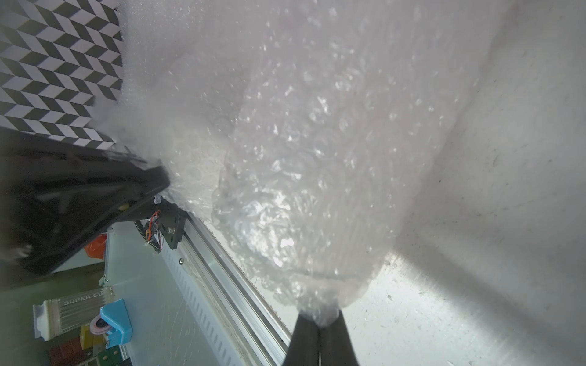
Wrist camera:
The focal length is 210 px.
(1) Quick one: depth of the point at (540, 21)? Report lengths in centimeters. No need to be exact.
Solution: around 9 cm
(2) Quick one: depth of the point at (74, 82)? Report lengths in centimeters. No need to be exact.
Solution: around 41 cm
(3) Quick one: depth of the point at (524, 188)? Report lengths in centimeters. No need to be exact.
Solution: around 10 cm
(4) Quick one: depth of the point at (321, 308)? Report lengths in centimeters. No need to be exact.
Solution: around 7 cm
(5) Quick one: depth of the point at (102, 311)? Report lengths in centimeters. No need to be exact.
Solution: around 47 cm
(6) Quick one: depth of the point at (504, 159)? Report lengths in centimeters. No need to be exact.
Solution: around 10 cm
